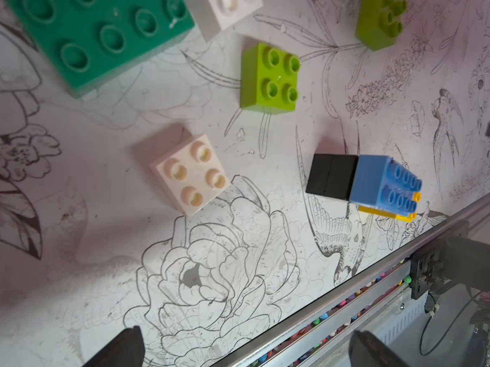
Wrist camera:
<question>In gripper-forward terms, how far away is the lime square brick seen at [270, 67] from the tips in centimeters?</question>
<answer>about 9.6 centimetres</answer>
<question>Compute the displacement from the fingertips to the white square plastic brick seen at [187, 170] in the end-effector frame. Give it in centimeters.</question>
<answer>3.2 centimetres to the left / 4.9 centimetres up / 5.7 centimetres forward</answer>
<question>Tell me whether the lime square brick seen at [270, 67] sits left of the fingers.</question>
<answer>no</answer>
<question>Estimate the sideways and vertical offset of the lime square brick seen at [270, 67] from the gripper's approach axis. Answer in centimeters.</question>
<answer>1.2 centimetres to the right / 9.4 centimetres up</answer>
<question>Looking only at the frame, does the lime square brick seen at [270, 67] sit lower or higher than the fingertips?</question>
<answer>higher</answer>
